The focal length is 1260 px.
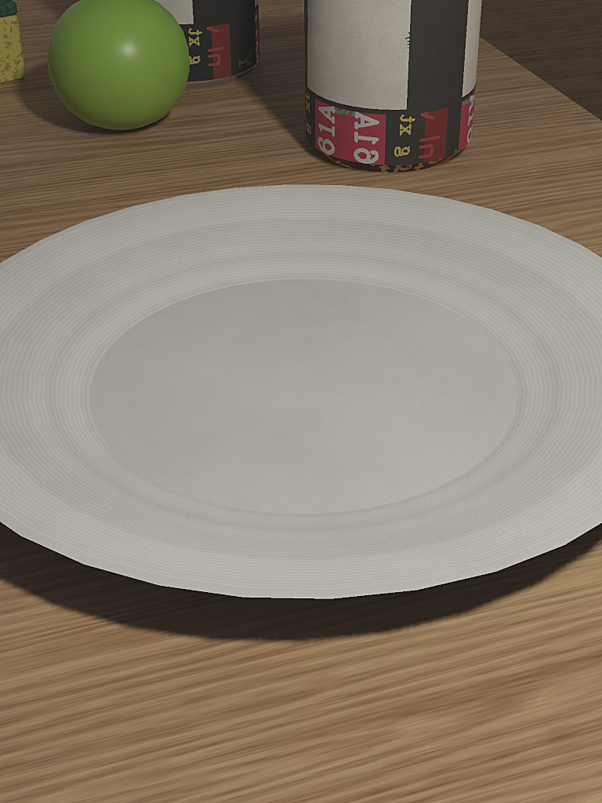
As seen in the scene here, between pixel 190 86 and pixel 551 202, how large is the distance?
0.21 metres

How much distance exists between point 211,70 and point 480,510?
36.1 cm

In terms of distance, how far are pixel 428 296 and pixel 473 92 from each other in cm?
14.4

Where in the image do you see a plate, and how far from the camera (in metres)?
[301, 391], 0.392 metres

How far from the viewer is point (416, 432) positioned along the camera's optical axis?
1.225 feet

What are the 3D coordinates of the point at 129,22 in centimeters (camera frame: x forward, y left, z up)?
(54.6, 7.4, 16.5)

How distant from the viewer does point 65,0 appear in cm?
75.7

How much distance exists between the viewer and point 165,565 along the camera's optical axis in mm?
305

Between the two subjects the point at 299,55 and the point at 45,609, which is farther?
the point at 299,55

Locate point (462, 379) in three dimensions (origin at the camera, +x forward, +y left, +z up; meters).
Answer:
(0.397, -0.051, 0.007)

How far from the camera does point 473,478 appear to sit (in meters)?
0.35

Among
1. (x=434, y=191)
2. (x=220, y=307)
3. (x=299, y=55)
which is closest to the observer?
(x=220, y=307)

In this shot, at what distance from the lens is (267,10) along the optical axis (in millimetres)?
738

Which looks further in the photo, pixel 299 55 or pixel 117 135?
pixel 299 55

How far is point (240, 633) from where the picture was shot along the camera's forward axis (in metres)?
0.31

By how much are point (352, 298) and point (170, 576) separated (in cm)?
16.9

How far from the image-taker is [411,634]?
1.013ft

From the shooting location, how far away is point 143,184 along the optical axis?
0.53 meters
